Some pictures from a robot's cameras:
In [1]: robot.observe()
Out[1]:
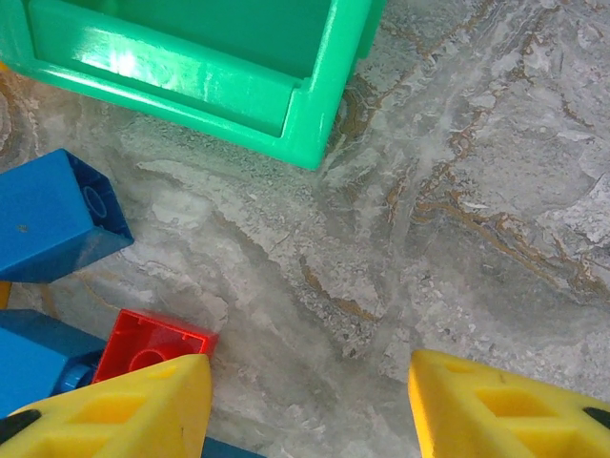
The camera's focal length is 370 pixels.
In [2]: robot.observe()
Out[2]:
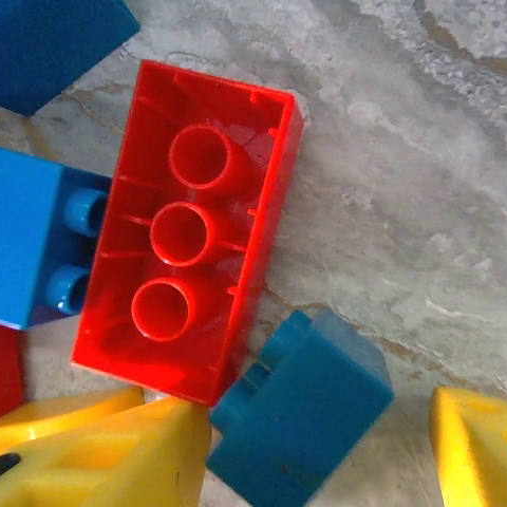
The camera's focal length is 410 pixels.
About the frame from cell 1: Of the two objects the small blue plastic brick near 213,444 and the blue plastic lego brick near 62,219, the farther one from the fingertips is the blue plastic lego brick.
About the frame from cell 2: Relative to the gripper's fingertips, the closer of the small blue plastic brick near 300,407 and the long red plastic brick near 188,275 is the small blue plastic brick.
